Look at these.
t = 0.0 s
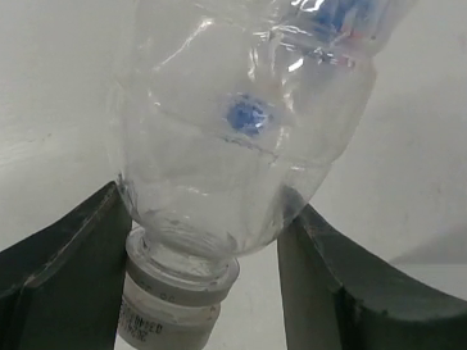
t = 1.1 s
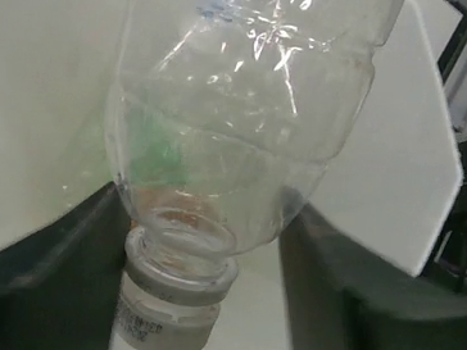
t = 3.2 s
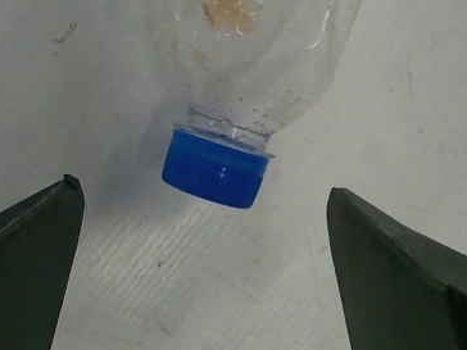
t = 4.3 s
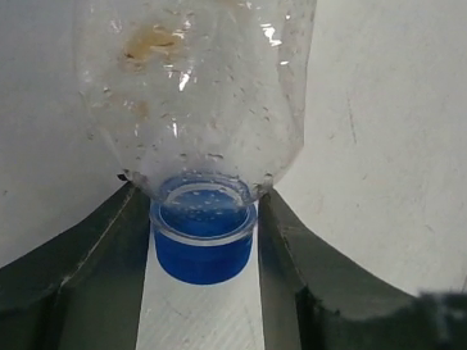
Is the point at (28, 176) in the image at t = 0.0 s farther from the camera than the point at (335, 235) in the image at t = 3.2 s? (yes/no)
yes
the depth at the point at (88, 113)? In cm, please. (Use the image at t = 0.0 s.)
36.7cm
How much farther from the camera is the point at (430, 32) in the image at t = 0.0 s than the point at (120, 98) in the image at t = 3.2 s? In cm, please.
34.8cm
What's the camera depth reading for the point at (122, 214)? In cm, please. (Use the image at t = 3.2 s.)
17.9cm
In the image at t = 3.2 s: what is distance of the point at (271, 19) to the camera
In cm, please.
14.2cm
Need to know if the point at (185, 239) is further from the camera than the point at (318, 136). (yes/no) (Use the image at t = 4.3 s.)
no
